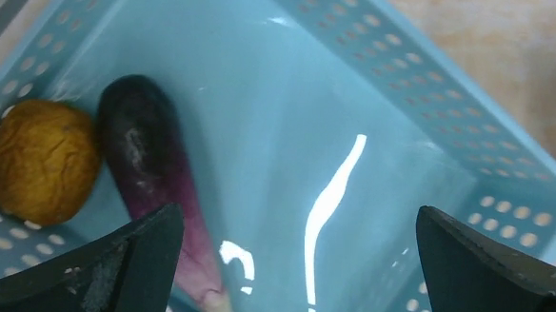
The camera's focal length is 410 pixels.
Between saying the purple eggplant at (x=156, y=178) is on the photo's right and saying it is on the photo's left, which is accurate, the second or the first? The second
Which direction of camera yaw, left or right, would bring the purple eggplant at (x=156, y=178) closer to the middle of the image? Left
